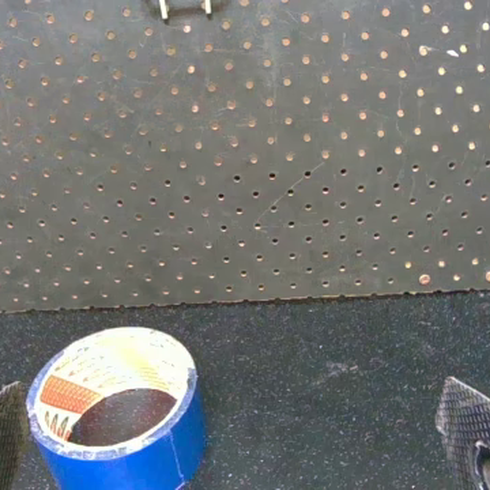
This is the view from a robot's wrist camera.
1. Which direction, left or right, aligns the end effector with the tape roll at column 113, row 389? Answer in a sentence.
Horizontally, the tape roll at column 113, row 389 is offset from the gripper to the left.
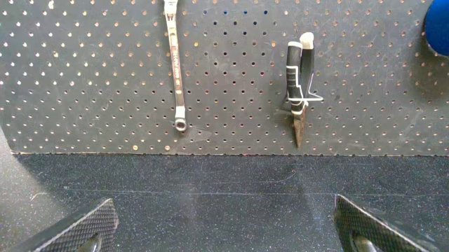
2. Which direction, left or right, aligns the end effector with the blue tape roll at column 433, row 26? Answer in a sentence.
Horizontally, the blue tape roll at column 433, row 26 is offset from the gripper to the right.
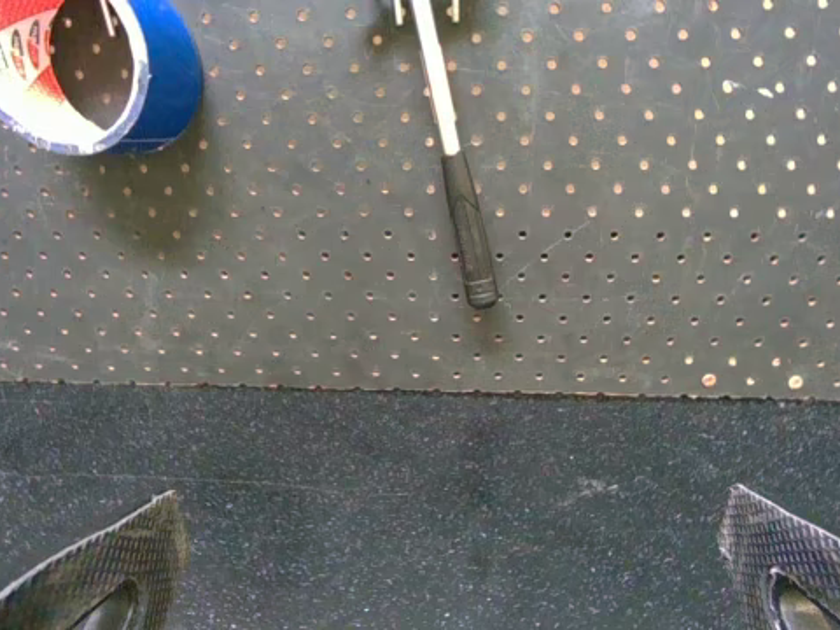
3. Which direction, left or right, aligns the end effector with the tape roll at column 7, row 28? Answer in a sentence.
Horizontally, the tape roll at column 7, row 28 is offset from the gripper to the left.
